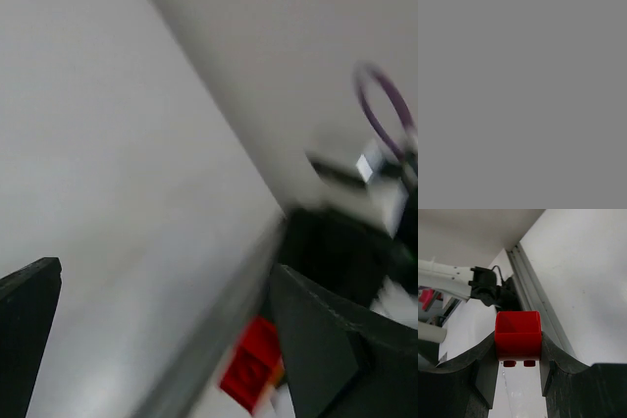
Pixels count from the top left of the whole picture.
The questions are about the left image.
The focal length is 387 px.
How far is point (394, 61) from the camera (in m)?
0.640
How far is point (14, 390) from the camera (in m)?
0.111
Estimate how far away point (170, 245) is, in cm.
56.7
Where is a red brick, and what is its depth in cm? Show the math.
Position in the image: (253, 361)
Endpoints: (234, 355), (275, 374)
Size in the image = √((275 - 234)² + (374 - 355)²) = 45 px
Physical size ≈ 3.2 cm
Distance from the camera = focal length × physical size / size in the image = 387 × 3.2 / 45 = 27.5 cm
